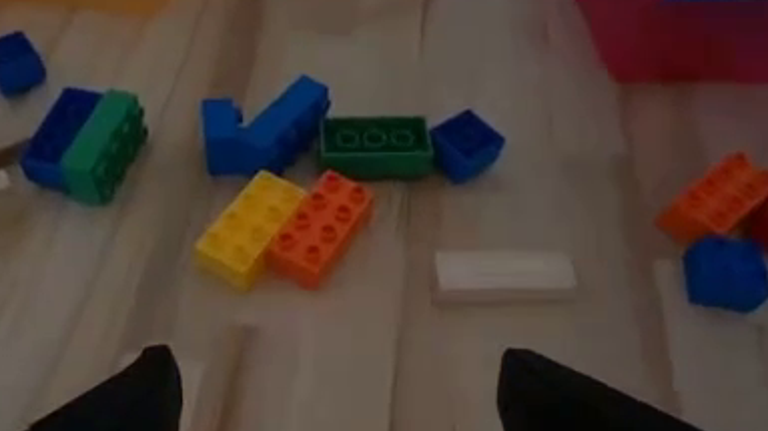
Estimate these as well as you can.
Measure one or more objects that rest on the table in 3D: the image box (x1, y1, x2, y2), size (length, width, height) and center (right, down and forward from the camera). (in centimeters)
1. yellow block: [195, 170, 307, 291], [6.4, 3.5, 2.2], [-7.1, 1.0, 34.9] cm
2. orange toy brick: [269, 170, 373, 289], [6.6, 3.4, 2.3], [-3.3, 0.9, 35.5] cm
3. green toy brick: [60, 90, 148, 204], [6.4, 2.4, 3.2], [-16.0, -3.8, 36.7] cm
4. green toy brick: [321, 116, 433, 180], [6.3, 3.5, 2.4], [-0.7, -3.8, 39.6] cm

